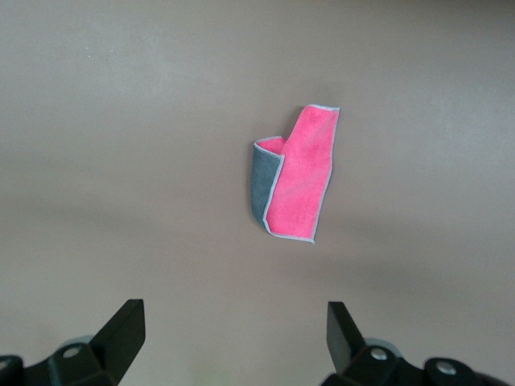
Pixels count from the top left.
Width of the towel please.
Looks like 0.132 m.
Need depth of the towel from the camera.
Maybe 0.517 m.
longest dimension the towel
0.210 m end to end.
